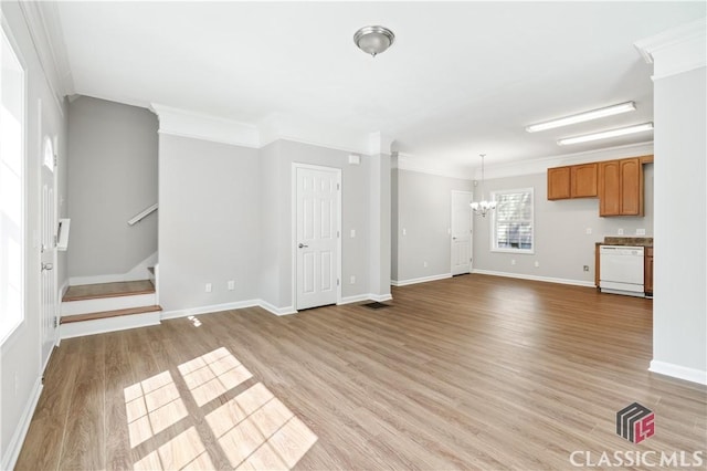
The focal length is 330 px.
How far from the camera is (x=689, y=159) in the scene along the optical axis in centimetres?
269

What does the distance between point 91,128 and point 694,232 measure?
6.89 m

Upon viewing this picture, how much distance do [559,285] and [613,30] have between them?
5.70m

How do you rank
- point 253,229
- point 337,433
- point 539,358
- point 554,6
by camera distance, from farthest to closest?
1. point 253,229
2. point 539,358
3. point 554,6
4. point 337,433

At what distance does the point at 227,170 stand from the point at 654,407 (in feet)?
17.3

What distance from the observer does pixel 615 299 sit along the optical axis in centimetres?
582

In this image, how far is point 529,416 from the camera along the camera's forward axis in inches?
87.0

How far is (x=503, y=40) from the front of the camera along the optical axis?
9.27ft

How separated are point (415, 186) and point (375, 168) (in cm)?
210

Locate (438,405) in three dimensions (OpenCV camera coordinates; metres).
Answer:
(0.60, 1.20, 2.35)

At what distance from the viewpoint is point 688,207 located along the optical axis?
2691 mm

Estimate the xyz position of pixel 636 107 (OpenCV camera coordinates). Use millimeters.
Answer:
(3700, -1666, 4348)

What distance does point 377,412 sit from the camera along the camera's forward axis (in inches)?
89.0

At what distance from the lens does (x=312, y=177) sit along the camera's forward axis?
200 inches

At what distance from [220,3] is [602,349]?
4.62 meters

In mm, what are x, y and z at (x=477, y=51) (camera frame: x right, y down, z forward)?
(1121, -1659, 3004)

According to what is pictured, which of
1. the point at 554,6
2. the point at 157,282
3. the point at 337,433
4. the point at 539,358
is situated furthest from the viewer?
the point at 157,282

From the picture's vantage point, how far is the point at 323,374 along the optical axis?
113 inches

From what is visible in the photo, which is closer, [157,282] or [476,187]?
[157,282]

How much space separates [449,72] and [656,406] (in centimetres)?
327

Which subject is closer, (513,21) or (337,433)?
(337,433)

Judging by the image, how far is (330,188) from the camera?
5289mm
